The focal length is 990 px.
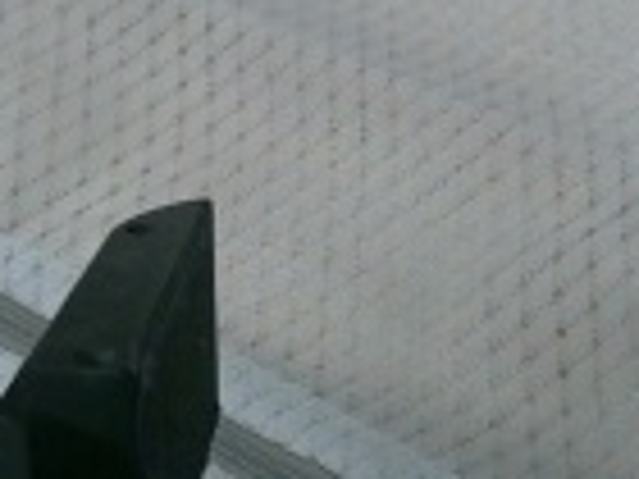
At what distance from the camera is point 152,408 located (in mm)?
76

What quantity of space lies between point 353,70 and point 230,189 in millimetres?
35

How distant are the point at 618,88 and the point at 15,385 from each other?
0.15 meters

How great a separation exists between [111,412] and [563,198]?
12.9cm

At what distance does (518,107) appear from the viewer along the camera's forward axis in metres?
0.19

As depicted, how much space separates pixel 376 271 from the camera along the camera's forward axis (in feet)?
0.61

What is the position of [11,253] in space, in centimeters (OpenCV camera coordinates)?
(-6.1, 0.3, 19.9)

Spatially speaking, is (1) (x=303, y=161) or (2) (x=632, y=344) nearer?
(2) (x=632, y=344)

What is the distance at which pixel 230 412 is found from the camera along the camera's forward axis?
0.587 ft

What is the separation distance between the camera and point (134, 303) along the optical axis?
83 millimetres

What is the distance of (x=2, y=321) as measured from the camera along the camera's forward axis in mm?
193

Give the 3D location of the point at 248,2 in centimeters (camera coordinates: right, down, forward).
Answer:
(-1.5, -5.1, 21.2)

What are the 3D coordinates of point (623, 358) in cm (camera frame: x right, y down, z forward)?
(5.3, 2.1, 17.2)

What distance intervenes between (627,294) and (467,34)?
6.3 cm

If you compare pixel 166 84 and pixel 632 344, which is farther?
pixel 166 84

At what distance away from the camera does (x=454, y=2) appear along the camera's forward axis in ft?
0.67

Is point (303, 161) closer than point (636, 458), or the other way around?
point (636, 458)

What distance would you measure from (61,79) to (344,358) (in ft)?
0.29

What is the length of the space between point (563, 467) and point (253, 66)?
0.10 meters

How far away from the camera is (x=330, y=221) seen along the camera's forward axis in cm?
19.1

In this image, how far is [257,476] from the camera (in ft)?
0.57
